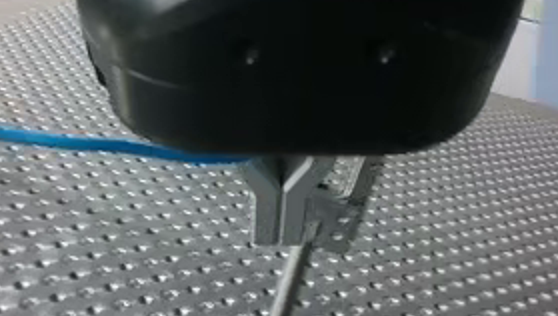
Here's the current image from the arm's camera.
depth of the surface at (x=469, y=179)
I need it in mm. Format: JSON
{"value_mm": 554}
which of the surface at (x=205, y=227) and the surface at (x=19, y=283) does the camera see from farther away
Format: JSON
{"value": "surface at (x=205, y=227)"}
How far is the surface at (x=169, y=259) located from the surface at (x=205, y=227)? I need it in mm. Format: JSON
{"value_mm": 42}
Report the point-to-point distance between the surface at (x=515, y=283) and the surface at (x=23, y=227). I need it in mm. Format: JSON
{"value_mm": 321}
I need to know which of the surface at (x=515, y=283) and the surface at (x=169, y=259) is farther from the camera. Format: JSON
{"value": "surface at (x=515, y=283)"}
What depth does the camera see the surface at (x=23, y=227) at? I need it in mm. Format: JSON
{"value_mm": 342}
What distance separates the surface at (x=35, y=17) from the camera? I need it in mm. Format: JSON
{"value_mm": 663}
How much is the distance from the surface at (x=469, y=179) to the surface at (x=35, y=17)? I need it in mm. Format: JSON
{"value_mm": 482}
